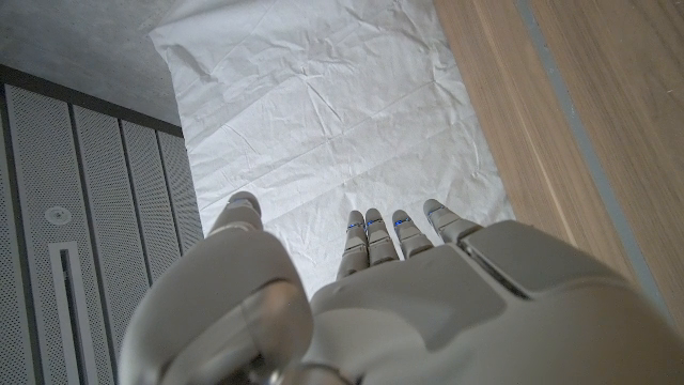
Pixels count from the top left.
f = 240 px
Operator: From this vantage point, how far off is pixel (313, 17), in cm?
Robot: 65.6 cm.
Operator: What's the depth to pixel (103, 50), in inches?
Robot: 42.0 in.
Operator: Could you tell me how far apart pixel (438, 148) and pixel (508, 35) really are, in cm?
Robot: 24.5 cm.
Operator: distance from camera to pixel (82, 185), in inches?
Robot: 43.5 in.
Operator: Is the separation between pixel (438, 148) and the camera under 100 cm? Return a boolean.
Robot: True
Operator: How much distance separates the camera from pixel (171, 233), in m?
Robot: 1.427 m.
